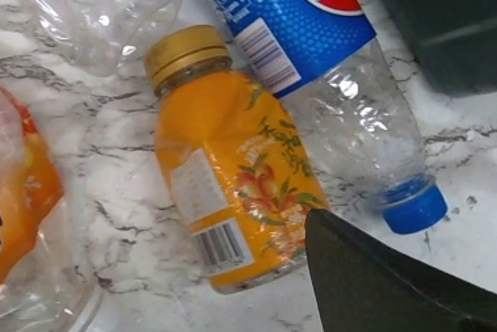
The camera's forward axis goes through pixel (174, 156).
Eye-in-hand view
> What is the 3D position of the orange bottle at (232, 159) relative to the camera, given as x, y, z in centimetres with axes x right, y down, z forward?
(2.4, 0.1, 21.0)
